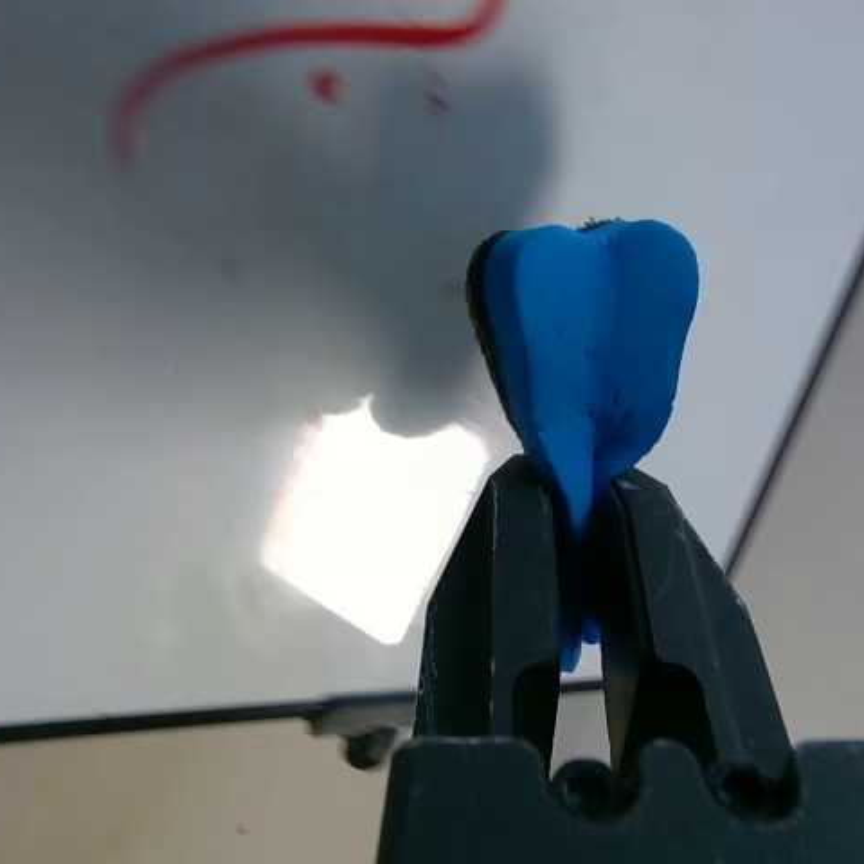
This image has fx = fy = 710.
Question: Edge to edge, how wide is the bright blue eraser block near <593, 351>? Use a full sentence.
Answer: The physical width of the bright blue eraser block near <593, 351> comes out to 3.0 cm.

